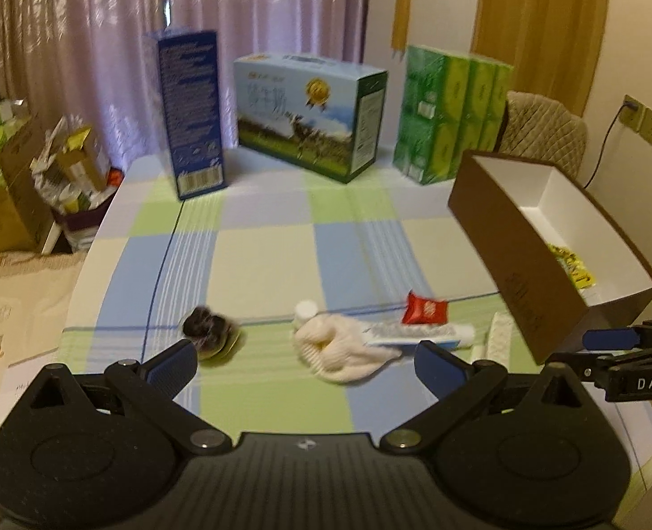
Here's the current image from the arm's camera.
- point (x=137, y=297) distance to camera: 0.384 m
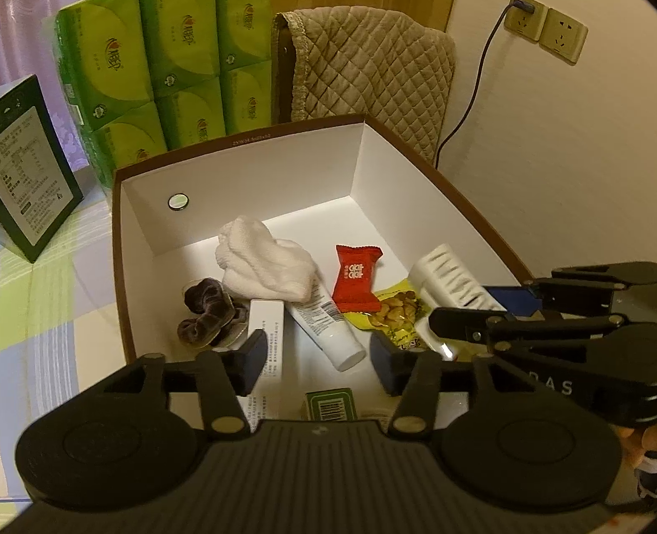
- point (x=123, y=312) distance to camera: 0.143 m
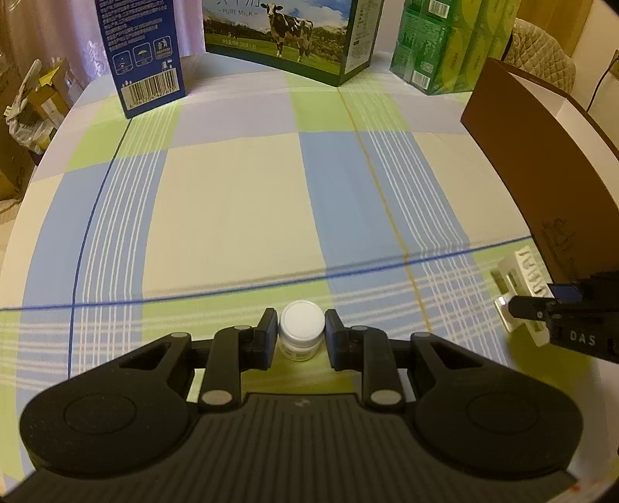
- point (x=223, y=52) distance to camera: 0.414 m
